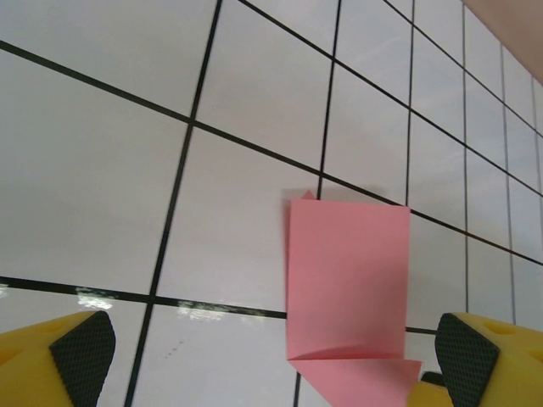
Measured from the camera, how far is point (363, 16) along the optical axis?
0.983 feet

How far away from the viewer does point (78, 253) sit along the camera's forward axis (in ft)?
0.502

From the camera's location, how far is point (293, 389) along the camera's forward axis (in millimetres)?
204

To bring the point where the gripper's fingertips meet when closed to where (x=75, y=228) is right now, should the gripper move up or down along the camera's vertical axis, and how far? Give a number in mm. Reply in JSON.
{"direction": "up", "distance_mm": 24}

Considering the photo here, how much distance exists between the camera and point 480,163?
0.384m

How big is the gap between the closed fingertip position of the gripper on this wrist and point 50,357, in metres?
0.053

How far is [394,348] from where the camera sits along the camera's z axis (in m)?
0.251

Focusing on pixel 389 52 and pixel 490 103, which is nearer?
pixel 389 52

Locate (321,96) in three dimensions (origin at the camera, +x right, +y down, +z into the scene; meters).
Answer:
(0.040, -0.083, 0.255)

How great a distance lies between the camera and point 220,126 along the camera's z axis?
20.4 cm

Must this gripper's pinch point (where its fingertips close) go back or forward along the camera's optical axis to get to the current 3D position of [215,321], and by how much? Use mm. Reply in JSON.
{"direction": "forward", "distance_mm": 90}

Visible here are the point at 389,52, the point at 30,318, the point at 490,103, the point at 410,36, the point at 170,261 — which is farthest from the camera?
the point at 490,103

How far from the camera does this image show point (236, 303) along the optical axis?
0.631 feet

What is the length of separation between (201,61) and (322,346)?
19.6 cm

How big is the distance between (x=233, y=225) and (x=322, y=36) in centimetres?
17.4

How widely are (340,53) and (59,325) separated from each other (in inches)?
10.66

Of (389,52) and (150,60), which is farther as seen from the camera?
(389,52)

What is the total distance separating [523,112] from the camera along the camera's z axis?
47.7 cm

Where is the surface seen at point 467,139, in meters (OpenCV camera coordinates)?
(0.221, -0.074, 0.373)

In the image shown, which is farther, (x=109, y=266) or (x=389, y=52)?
(x=389, y=52)

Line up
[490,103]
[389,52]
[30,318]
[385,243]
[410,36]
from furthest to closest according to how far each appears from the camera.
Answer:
[490,103], [410,36], [389,52], [385,243], [30,318]

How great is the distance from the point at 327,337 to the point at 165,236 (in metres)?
0.125

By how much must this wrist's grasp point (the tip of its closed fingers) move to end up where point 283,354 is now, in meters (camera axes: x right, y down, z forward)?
(0.007, 0.057, 0.111)

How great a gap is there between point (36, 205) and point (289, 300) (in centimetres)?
14.5

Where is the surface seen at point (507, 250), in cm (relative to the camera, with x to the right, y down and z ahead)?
(27.9, 5.3, 39.0)

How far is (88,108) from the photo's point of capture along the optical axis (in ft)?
0.540

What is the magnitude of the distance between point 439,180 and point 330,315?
0.628 ft
